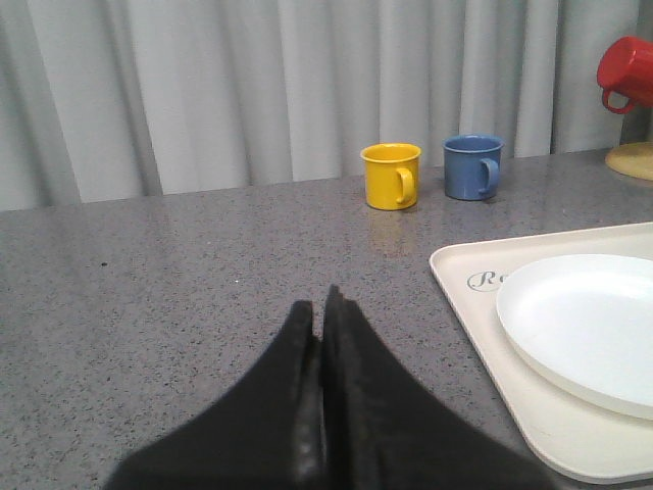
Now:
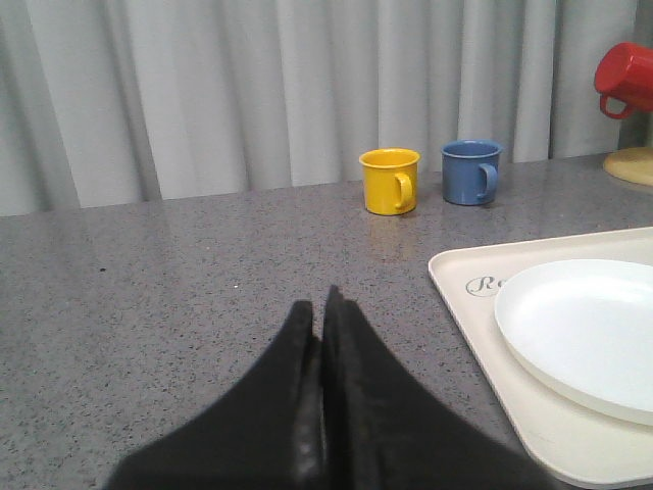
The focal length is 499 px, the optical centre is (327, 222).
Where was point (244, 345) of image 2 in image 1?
[245, 340]
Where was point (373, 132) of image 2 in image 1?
[375, 127]
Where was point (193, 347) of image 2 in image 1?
[194, 342]
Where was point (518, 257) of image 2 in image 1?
[520, 252]
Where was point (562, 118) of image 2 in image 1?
[564, 113]
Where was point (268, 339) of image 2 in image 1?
[270, 334]
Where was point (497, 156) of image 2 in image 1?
[499, 151]
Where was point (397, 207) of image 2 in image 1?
[398, 202]
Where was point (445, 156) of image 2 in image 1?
[446, 151]
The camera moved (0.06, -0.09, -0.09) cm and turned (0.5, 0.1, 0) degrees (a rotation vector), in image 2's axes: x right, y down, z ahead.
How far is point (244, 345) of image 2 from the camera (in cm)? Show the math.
Match in image 1: (245, 340)
Lens distortion: small
Without the rotation = (245, 340) rotated by (-0.5, -0.1, 0) degrees = (244, 345)
Parallax in x = 244 − 244 = 0 px, too small to triangulate
Estimated depth ≈ 41.2 cm
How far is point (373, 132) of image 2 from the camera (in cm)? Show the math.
Match in image 1: (375, 127)
Lens distortion: small
Without the rotation = (375, 127) rotated by (-0.5, -0.1, 0) degrees = (374, 132)
Parallax in x = 374 − 373 = 1 px, too small to triangulate
Estimated depth ≈ 76.4 cm
